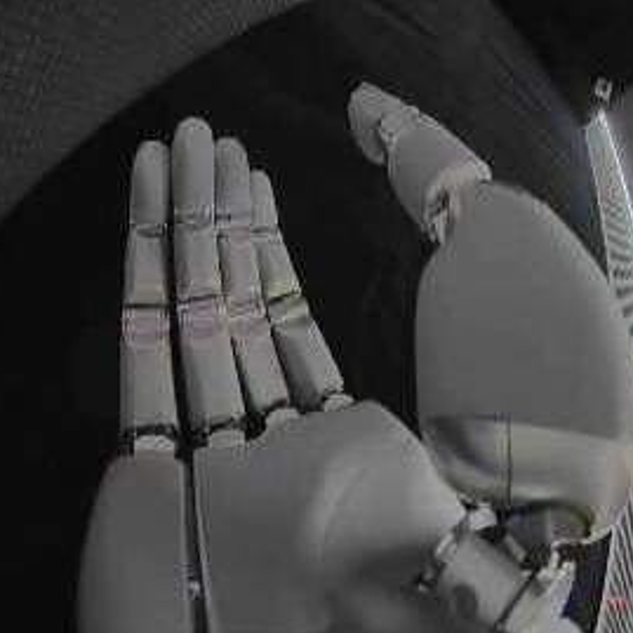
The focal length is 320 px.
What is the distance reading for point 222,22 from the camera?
26.7 centimetres

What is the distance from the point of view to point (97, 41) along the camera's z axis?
0.157 metres

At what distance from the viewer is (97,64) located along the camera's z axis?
17.2 cm

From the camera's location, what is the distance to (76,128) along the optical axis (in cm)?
19.7
